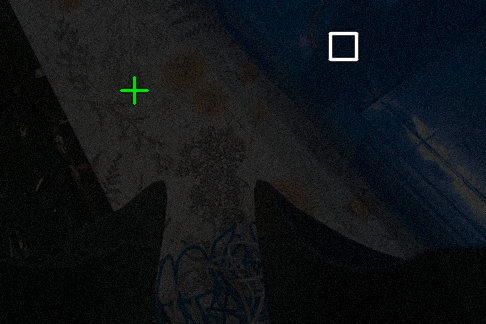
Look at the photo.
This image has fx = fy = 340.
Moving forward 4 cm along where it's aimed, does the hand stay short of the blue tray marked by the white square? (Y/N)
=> Y.
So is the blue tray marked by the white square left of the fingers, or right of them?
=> Right.
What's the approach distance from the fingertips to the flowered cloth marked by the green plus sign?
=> 15.7 cm.
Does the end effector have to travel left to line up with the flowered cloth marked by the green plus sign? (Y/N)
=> Y.
